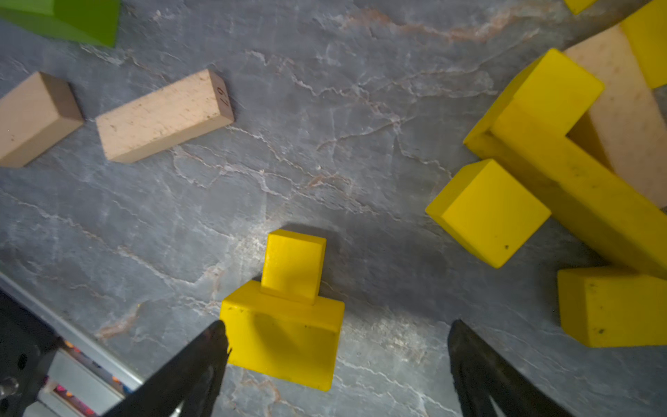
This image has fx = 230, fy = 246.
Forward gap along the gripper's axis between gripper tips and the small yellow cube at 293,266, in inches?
1.2 inches.
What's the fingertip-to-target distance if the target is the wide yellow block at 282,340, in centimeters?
3.0 centimeters.
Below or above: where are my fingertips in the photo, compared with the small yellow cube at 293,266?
Below.
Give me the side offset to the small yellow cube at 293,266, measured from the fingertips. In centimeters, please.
2.2 centimeters left.
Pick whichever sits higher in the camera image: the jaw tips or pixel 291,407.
The jaw tips.
